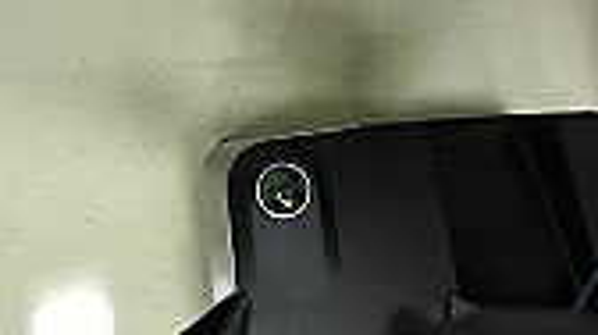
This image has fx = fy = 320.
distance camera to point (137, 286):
53.8 centimetres
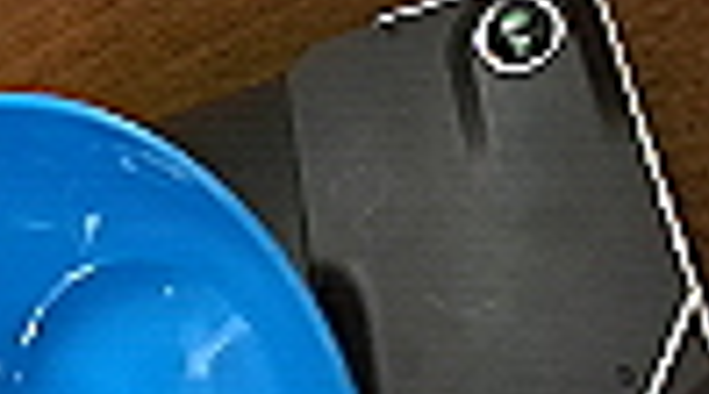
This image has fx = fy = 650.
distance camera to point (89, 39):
84.5 centimetres
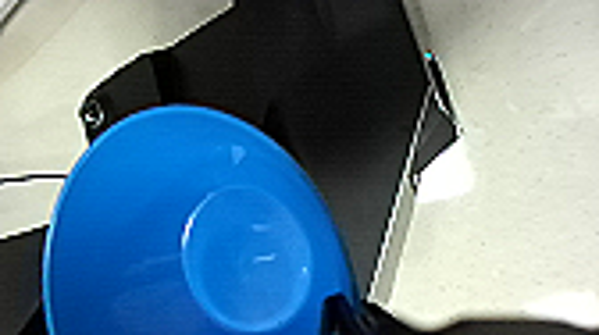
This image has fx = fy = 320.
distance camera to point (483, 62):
60.7 centimetres
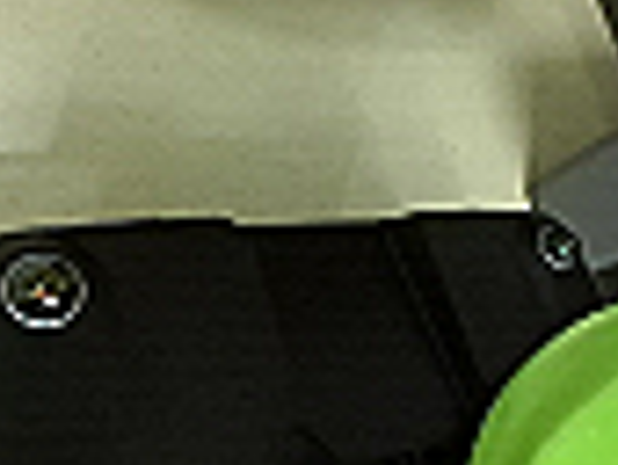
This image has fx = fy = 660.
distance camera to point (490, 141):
122.2 centimetres
